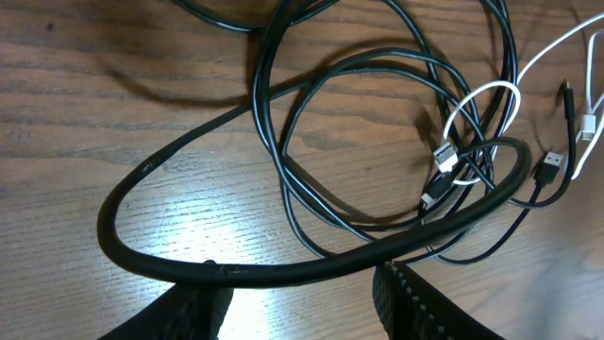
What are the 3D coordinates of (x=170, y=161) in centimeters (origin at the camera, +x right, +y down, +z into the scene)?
(-7.0, -0.4, 16.0)

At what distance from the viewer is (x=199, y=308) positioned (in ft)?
0.25

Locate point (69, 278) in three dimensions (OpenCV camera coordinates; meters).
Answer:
(-0.122, 0.056, 0.157)

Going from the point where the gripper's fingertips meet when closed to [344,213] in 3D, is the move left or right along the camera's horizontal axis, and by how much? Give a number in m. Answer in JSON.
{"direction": "right", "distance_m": 0.029}

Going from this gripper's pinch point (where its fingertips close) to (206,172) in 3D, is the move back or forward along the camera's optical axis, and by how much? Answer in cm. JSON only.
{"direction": "forward", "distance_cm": 7.4}

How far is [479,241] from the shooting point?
0.29 metres

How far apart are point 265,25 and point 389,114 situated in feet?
0.32

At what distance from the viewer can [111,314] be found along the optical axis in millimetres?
172

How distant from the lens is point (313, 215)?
0.676ft

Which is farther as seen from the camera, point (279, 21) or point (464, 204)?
point (464, 204)

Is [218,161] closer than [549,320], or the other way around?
[218,161]

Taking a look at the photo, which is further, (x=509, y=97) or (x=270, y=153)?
(x=509, y=97)

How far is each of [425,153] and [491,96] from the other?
0.240 feet

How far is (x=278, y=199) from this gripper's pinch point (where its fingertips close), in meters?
0.10

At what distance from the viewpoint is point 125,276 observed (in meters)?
0.17

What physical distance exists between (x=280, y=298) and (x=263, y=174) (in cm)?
9.4

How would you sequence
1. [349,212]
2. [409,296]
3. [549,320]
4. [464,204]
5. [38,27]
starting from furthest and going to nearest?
[549,320] > [464,204] > [349,212] > [38,27] > [409,296]

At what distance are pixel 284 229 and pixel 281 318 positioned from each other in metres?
0.07

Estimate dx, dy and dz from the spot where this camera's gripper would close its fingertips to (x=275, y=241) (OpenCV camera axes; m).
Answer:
(-0.018, 0.012, 0.105)

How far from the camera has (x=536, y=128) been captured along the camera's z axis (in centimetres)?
27.3

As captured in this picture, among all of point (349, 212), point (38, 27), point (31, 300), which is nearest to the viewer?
point (38, 27)

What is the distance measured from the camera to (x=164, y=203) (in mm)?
165

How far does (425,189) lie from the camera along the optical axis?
0.786 feet

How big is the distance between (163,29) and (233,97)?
0.145 ft

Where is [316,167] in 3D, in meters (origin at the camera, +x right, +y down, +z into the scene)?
(0.008, -0.002, 0.196)

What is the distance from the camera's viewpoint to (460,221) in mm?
84

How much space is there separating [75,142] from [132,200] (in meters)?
0.04
